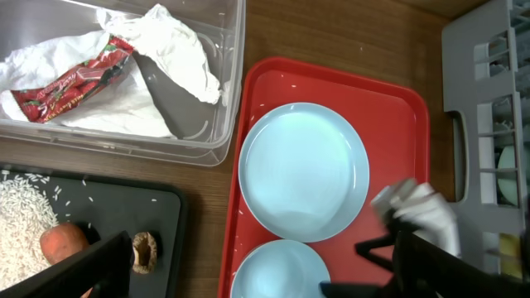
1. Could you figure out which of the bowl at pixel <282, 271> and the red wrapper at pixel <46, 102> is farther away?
the bowl
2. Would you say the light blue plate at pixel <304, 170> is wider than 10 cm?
yes
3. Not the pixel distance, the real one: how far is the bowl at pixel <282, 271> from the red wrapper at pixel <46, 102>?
33 cm
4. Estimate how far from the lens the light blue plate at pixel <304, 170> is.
37 cm
